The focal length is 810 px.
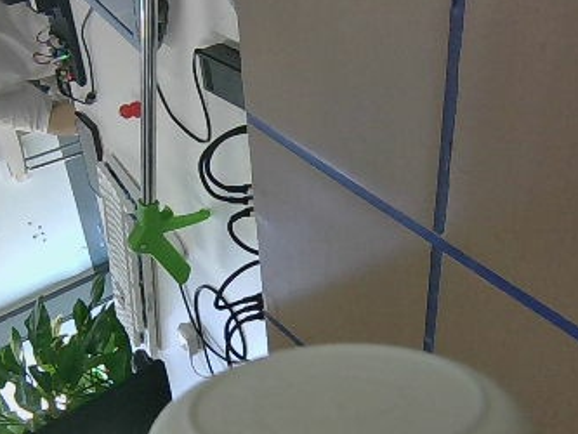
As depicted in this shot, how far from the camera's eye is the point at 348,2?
0.553m

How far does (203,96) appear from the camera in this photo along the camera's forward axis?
0.953 meters

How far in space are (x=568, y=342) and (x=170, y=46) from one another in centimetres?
62.4

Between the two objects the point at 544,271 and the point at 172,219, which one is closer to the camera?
the point at 544,271

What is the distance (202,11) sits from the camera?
87.4 centimetres

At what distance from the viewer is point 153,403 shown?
42.25 inches

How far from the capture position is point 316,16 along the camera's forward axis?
1.929 feet

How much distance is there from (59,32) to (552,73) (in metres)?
0.970

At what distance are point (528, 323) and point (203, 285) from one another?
0.724 meters

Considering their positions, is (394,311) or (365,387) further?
(394,311)

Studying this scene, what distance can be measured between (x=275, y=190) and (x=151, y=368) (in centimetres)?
41.1

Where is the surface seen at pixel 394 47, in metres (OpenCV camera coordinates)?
(0.068, -0.109, 0.533)

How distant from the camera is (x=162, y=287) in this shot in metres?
1.386

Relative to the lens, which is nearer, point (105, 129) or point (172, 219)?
point (172, 219)

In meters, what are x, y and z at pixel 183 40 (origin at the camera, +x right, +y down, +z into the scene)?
(-0.121, -0.201, 0.935)

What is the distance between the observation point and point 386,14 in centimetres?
52.7

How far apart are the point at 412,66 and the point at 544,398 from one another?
9.37 inches

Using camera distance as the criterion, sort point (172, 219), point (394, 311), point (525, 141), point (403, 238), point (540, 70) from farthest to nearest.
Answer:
1. point (172, 219)
2. point (394, 311)
3. point (403, 238)
4. point (525, 141)
5. point (540, 70)

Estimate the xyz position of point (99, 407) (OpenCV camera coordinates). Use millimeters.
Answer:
(-241, 242, 1010)

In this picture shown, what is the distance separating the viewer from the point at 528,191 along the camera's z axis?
484mm

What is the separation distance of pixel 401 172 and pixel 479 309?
11.0 centimetres

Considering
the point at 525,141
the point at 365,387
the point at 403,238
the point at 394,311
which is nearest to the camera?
the point at 365,387

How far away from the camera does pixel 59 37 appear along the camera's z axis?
125.1 cm
